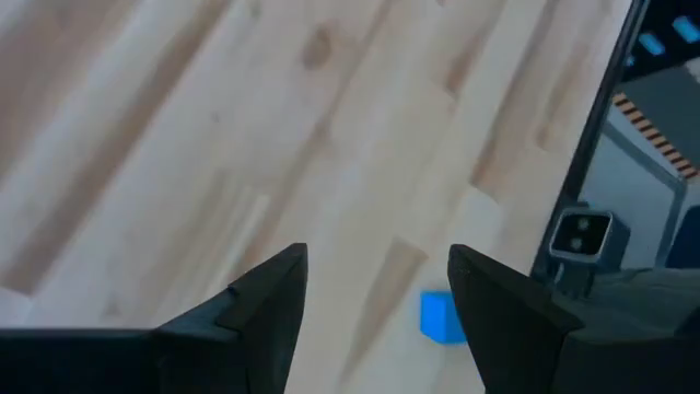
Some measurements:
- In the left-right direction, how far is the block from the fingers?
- right by 5.1 cm
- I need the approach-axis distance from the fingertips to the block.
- 11.0 cm
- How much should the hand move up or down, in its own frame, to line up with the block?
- down by 10.8 cm
